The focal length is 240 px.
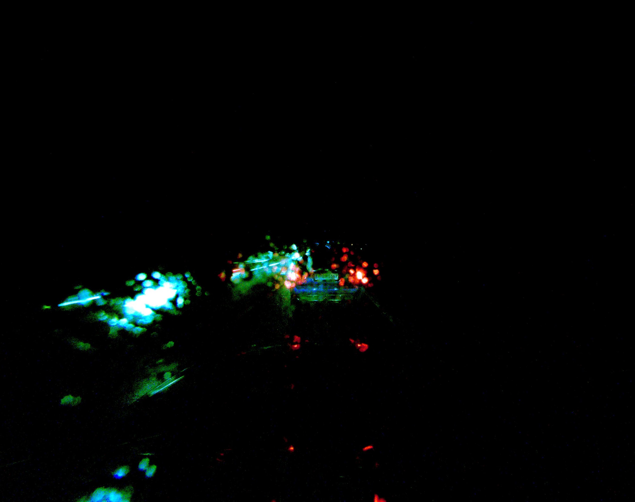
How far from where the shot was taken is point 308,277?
541cm

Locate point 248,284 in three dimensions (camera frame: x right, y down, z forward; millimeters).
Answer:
(-3086, 1455, 9937)

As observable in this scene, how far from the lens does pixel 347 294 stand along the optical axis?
5.39m

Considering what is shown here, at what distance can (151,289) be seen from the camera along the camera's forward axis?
507 centimetres

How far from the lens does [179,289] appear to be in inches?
208

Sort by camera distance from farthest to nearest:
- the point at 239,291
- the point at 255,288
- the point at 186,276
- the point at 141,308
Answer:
the point at 255,288, the point at 239,291, the point at 186,276, the point at 141,308

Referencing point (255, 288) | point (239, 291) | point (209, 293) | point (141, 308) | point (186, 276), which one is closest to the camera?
point (141, 308)

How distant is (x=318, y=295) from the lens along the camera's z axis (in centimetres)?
533

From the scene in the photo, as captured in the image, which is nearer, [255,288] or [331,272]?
[331,272]

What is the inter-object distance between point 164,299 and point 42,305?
3.31 meters

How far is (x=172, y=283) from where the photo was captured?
5222mm

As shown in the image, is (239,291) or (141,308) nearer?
(141,308)

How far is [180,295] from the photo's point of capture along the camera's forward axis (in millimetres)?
5304

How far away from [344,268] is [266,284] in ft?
19.9

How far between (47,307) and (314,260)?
6.29 meters

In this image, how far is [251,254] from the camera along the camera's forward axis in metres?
49.0

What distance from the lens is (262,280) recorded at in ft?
39.9

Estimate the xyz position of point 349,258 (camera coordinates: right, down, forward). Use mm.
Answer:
(632, 196, 5478)

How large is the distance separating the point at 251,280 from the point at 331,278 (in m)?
6.08

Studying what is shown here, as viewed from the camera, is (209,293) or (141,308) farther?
(209,293)

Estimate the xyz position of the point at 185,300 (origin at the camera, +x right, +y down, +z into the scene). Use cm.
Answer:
(-303, 111, 526)

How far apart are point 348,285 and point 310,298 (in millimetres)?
907

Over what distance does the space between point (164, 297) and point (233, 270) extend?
2801 millimetres
